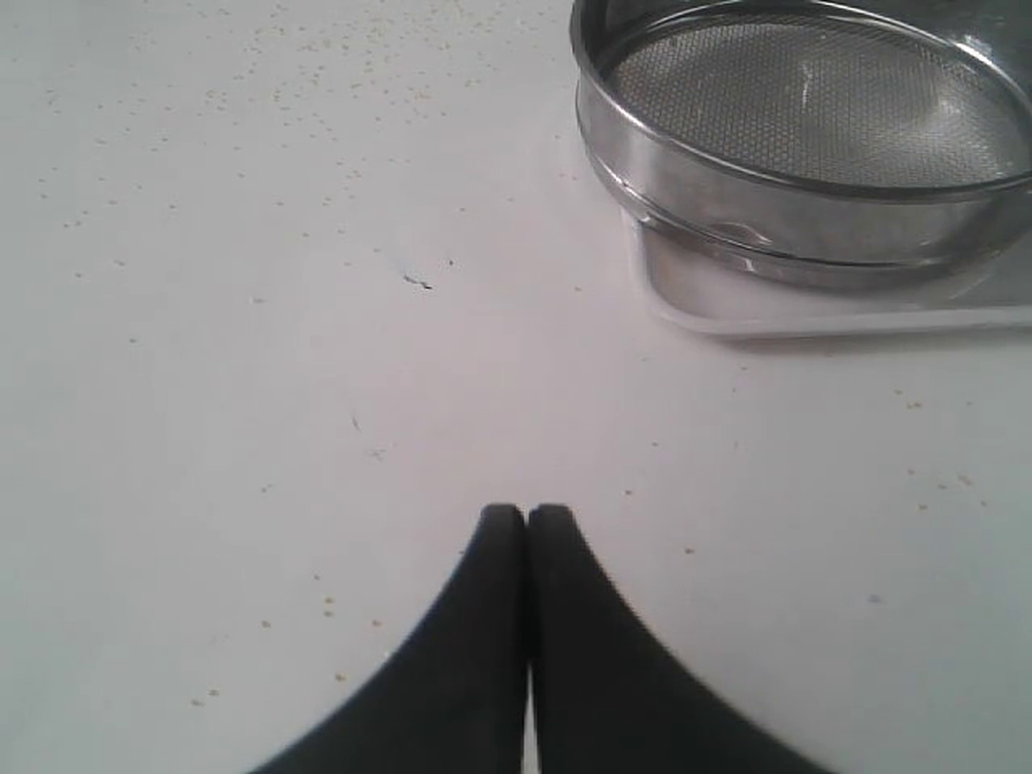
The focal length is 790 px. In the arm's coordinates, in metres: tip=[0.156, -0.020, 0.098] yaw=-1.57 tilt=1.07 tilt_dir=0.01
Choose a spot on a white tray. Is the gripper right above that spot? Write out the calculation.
White tray: pixel (711, 299)
Where the gripper would land: (526, 759)
Error right in the image ≈ 0.073 m
Error up in the image ≈ 0.160 m
Image right, in the arm's axes = (cos(yaw), sin(yaw)) = (cos(-1.57), sin(-1.57)) = (0.001, -1.000)
Image up, in the arm's axes = (-sin(yaw), cos(yaw)) = (1.000, 0.001)
Move = error right × image right + error up × image up = 0.073 × (0.001, -1.000) + 0.160 × (1.000, 0.001) = (0.160, -0.073) m
New position = tip + move = (0.156, -0.020) + (0.160, -0.073) = (0.316, -0.093) m
Distance to move = √(0.160² + (-0.073)²) = 0.176 m
Lined up (within 0.02 m)? 0.176 ≥ 0.02, so no
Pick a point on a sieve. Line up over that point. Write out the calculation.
Sieve: pixel (826, 144)
Where the gripper would land: (526, 759)
Error right in the image ≈ 0.129 m
Error up in the image ≈ 0.234 m
Image right, in the arm's axes = (cos(yaw), sin(yaw)) = (cos(-1.57), sin(-1.57)) = (0.001, -1.000)
Image up, in the arm's axes = (-sin(yaw), cos(yaw)) = (1.000, 0.001)
Move = error right × image right + error up × image up = 0.129 × (0.001, -1.000) + 0.234 × (1.000, 0.001) = (0.234, -0.129) m
New position = tip + move = (0.156, -0.020) + (0.234, -0.129) = (0.390, -0.149) m
Distance to move = √(0.234² + (-0.129)²) = 0.267 m
Lined up to begin with (within 0.02 m)? 0.267 ≥ 0.02, so no
